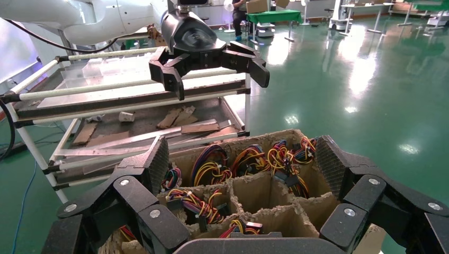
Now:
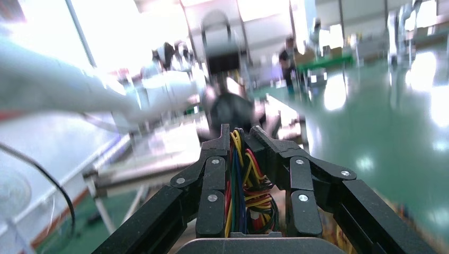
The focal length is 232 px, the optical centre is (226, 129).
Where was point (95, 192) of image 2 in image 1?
[17, 119]
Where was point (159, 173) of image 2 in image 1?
[97, 105]
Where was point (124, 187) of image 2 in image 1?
[54, 116]
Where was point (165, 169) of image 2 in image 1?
[105, 101]
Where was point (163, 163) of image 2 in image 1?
[101, 95]
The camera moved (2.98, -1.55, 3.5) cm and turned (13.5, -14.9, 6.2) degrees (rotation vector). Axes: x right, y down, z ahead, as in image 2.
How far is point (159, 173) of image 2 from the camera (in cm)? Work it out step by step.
In image 1: (97, 105)
Lens distortion: small
Without the rotation = (97, 105) rotated by (-13.5, 14.9, -6.2) degrees = (168, 170)
Disparity in x = 168 - 159 = 9 px, too small to triangulate
Estimated depth ≈ 108.2 cm
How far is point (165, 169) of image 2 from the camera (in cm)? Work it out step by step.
In image 1: (105, 101)
Lens distortion: small
Without the rotation = (105, 101) rotated by (-13.5, 14.9, -6.2) degrees = (174, 165)
Disparity in x = 174 - 165 = 9 px, too small to triangulate
Estimated depth ≈ 107.6 cm
